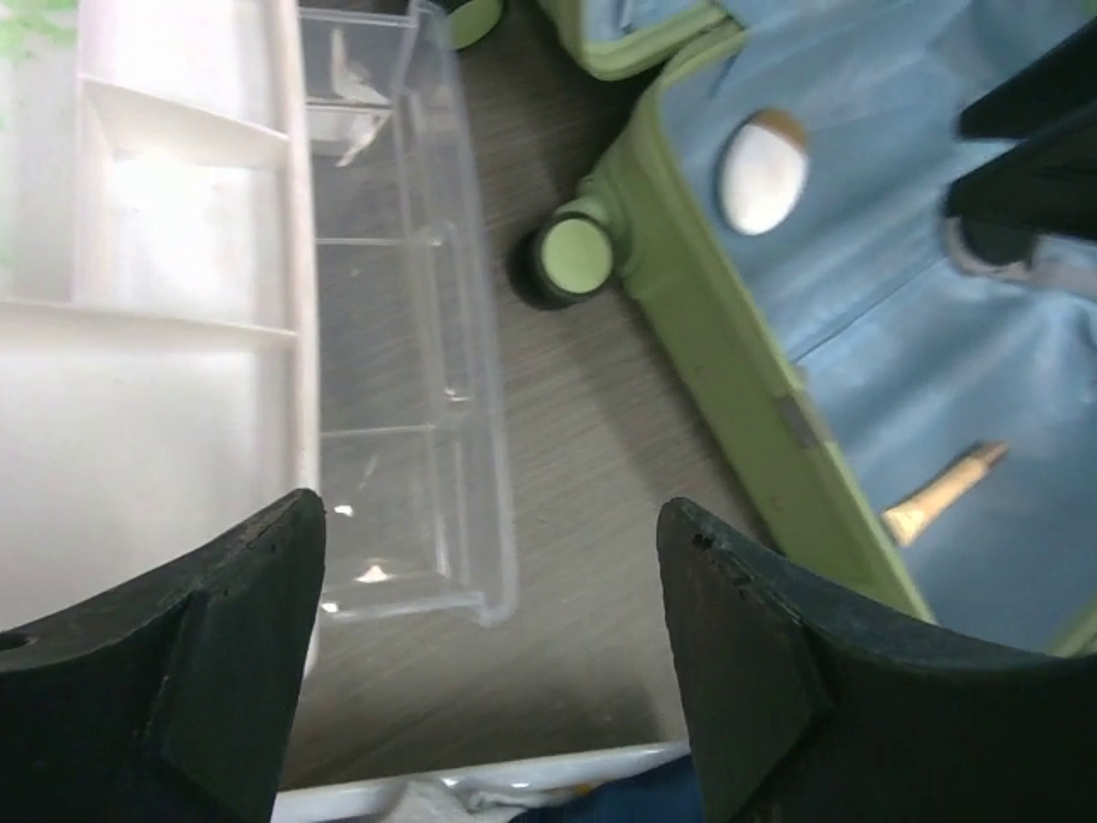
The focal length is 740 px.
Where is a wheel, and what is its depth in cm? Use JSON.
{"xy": [563, 261], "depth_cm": 44.8}
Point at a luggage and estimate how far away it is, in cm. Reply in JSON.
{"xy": [871, 355], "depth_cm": 55.7}
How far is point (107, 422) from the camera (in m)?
0.217
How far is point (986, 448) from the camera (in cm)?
57.1
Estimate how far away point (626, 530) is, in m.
0.487
